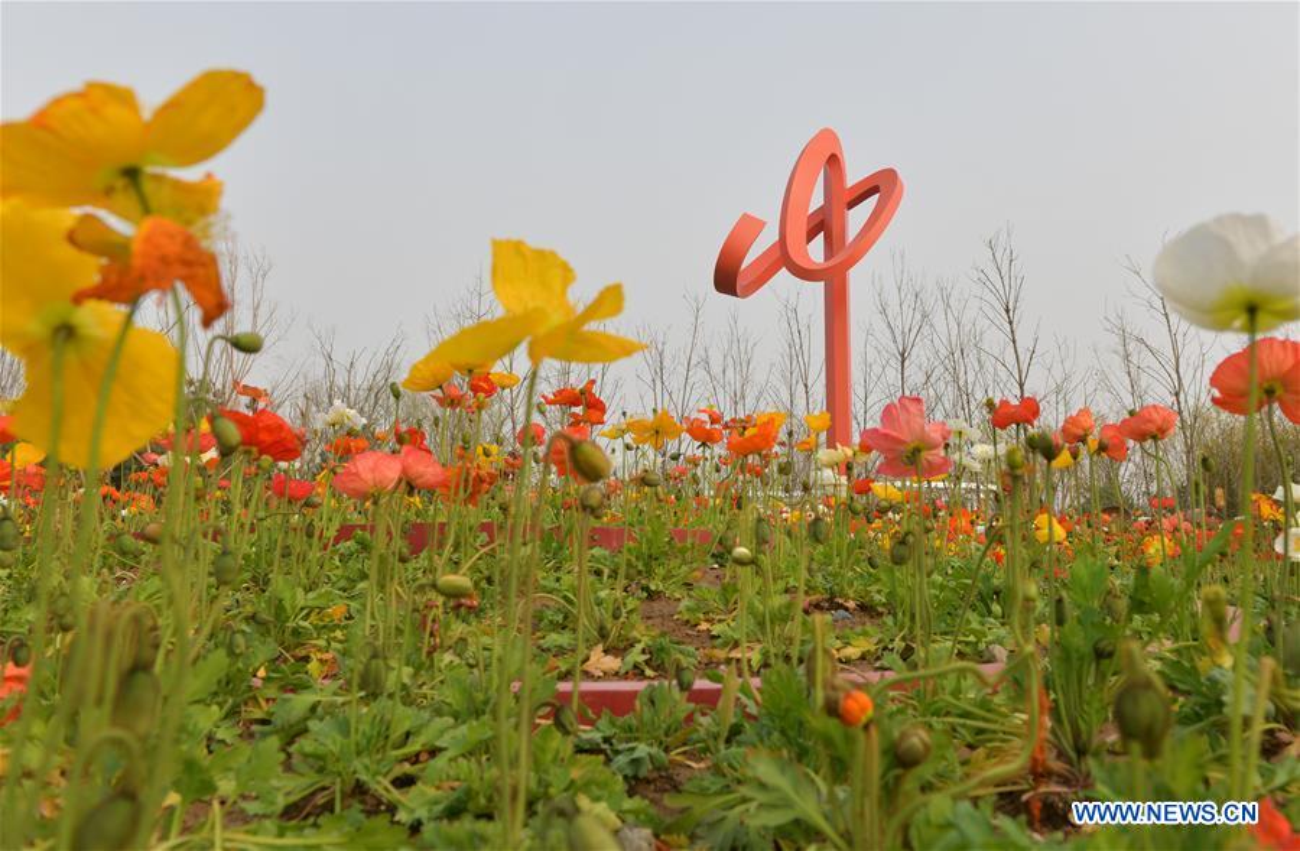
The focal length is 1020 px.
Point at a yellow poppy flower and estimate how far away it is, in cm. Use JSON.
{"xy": [529, 321], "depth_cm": 34.4}
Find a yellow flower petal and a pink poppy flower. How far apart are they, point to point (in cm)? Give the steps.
Yellow flower petal: pixel (83, 389), depth ≈ 33.0 cm
Pink poppy flower: pixel (909, 441), depth ≈ 74.8 cm
Gap in the image plane ≈ 37.6 cm
Depth gap = 74.8 - 33.0 = 41.8 cm
Distance = sqrt(gap in the image plane^2 + depth gap^2) = sqrt(37.6^2 + 41.8^2) = 56.2 cm
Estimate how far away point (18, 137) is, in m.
0.275
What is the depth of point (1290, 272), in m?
0.368
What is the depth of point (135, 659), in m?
0.322
